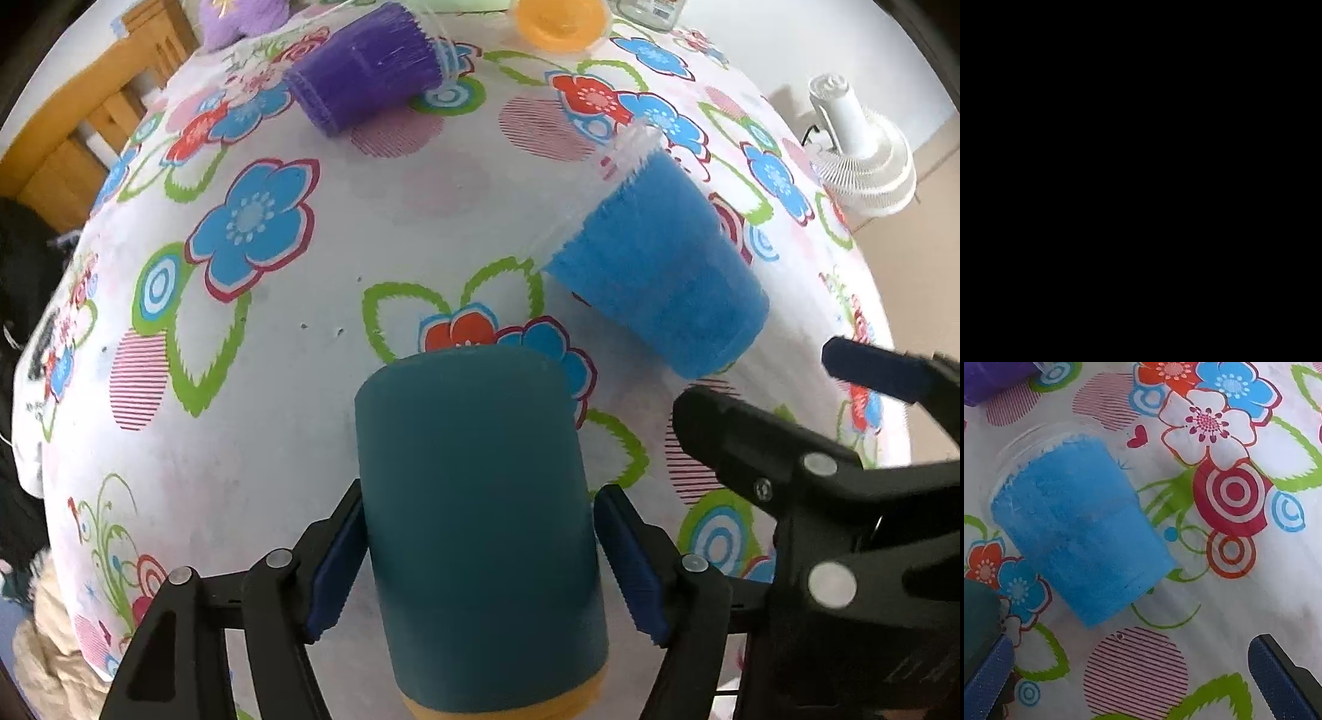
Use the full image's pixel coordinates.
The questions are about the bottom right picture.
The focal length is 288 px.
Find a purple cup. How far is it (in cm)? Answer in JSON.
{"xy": [993, 365], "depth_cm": 16.8}
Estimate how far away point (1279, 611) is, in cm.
14.7
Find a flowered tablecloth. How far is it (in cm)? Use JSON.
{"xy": [1295, 562], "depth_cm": 15.2}
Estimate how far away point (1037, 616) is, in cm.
16.3
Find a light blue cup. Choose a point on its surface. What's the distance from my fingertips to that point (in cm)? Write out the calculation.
Where the fingertips would meet: pixel (1132, 634), depth ≈ 12.9 cm
Light blue cup: pixel (1080, 529), depth ≈ 11.0 cm
Forward = object depth - fingertip depth = 11.0 - 12.9 = -1.9 cm
Right of the fingertips ≈ -2.0 cm
Down from the fingertips ≈ -4.6 cm
Distance = √(forward² + right² + down²) = √((-1.9)² + (-2.0)² + (-4.6)²) = 5.4 cm
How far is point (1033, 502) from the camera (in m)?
0.111
